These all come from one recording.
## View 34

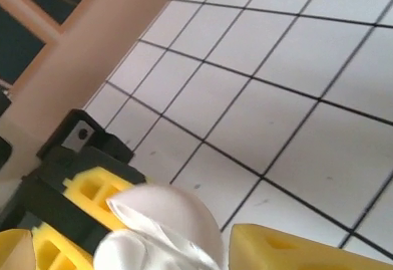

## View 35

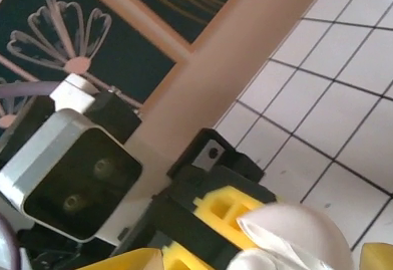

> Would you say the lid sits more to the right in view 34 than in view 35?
No.
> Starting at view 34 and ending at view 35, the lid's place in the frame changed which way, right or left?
Right.
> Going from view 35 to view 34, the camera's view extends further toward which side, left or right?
Right.
